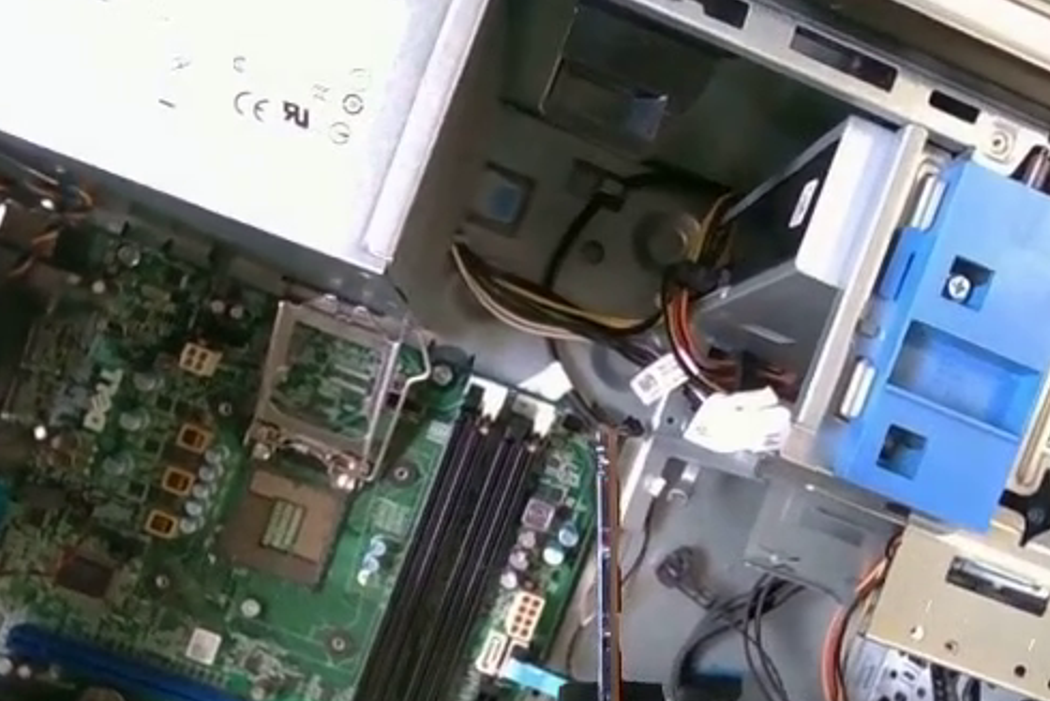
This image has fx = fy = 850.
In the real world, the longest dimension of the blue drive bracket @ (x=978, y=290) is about 8.1 cm.
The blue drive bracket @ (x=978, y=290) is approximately 4.5 cm in width.
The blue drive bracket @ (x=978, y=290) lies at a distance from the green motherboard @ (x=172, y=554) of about 30.2 cm.
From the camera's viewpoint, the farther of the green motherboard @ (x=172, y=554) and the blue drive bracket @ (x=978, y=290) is the green motherboard.
